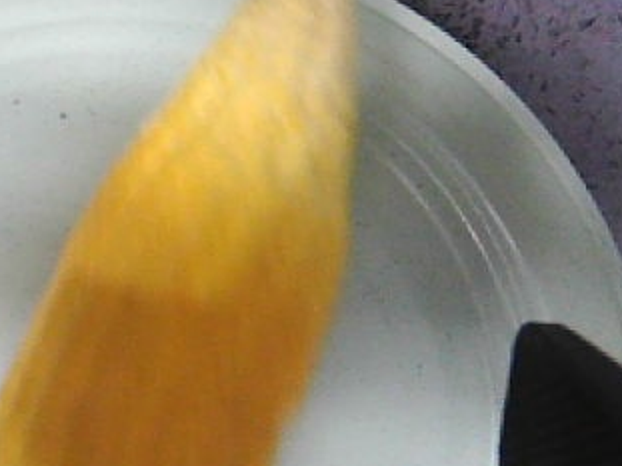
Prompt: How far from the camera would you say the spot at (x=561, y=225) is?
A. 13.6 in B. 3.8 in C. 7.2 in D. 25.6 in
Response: C

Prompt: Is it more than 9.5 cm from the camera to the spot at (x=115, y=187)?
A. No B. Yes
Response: B

